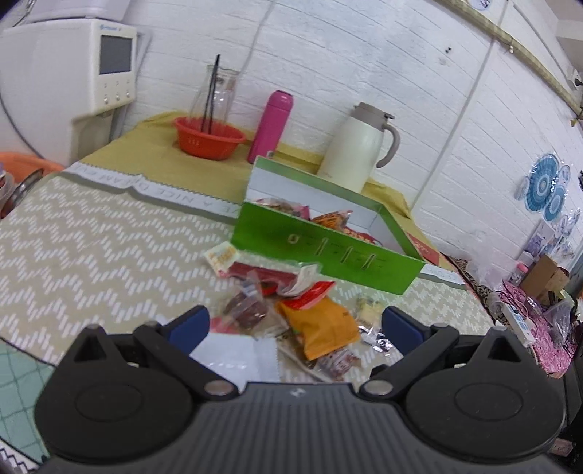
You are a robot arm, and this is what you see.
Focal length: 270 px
Find the depth of the round brown snack at [248, 310]. In mm, please. Answer in JSON.

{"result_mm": 230}

Give me the depth of the green box at [324, 252]. In mm, please. Answer in JSON.

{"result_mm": 349}

Along the optical axis, what's the offset from the white packet at [233, 353] to the point at [193, 297]? In mm, please. Answer in JSON.

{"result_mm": 62}

Compared with the orange packet at [321, 328], is the point at [163, 32] closer to the camera? Answer in JSON.

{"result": false}

depth from camera for the point at [255, 197]
In mm, please. Answer in JSON.

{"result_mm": 489}

Depth difference? the point at [425, 240] vs. the point at [316, 181]. In mm, please. Answer in JSON.

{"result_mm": 204}

